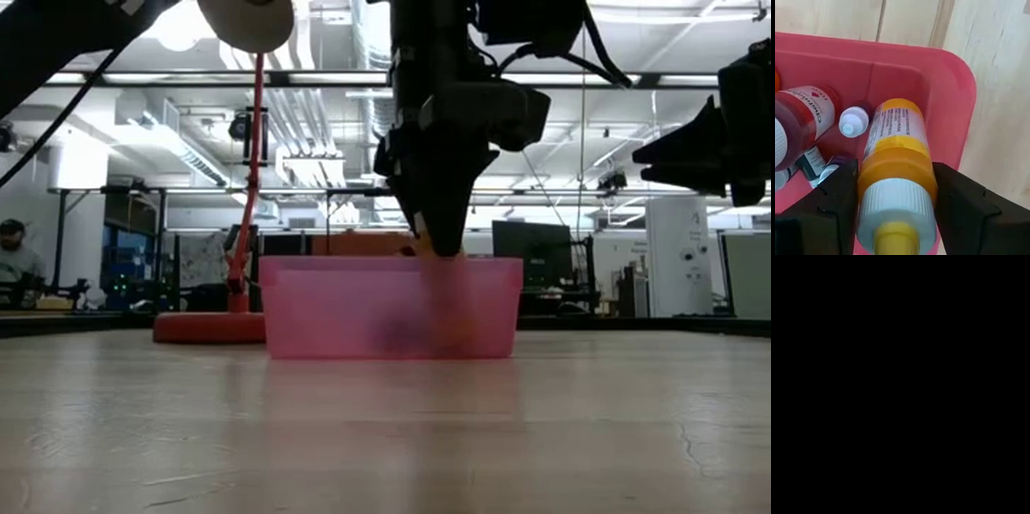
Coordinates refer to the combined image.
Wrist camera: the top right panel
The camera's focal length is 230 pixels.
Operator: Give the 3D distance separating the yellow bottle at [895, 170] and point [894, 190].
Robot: 0.4in
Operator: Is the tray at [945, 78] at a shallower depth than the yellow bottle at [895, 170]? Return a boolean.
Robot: false
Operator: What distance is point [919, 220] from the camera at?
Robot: 2.9in
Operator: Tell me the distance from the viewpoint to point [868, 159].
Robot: 3.7in
